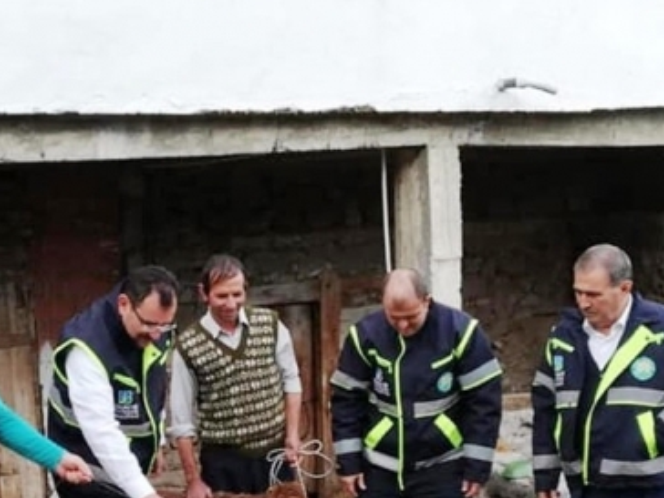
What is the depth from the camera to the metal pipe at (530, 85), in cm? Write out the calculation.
Opposite edges: (496, 86), (557, 89)
Physical size across the view ≈ 35.6 cm
Apparent size = √((557 - 496)² + (89 - 86)²) = 61 px
Focal length ≈ 1080 px
Distance = focal length · physical size / apparent size = 1080 · 35.6 / 61 = 630.3 cm
